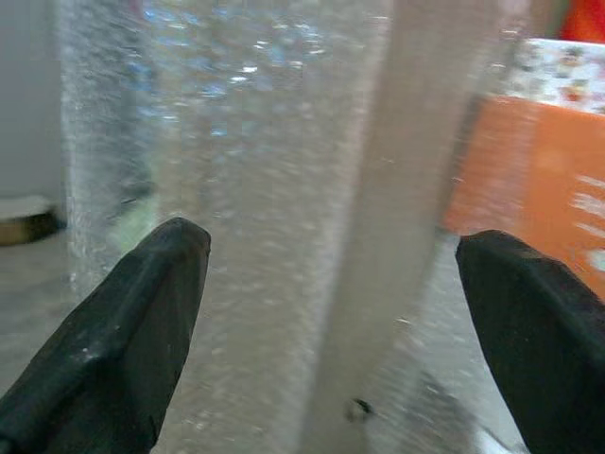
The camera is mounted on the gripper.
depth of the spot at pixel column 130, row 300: 2.5 inches
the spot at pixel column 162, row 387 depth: 2.8 inches
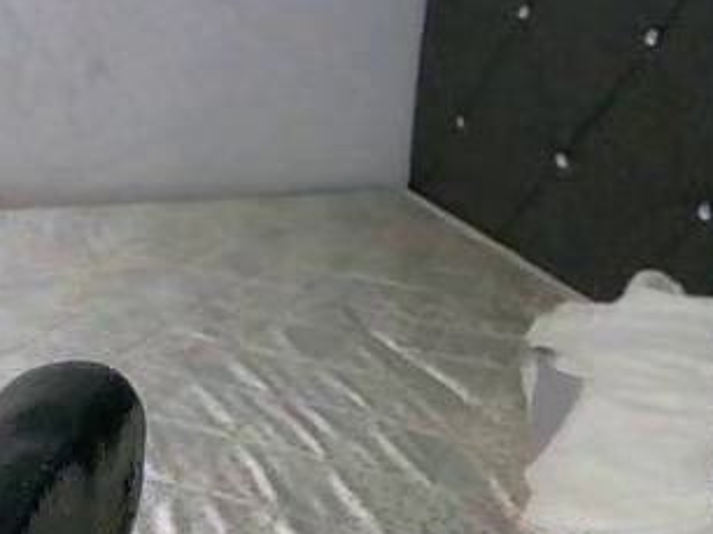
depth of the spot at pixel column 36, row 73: 53.8 inches
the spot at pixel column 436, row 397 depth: 37.8 inches
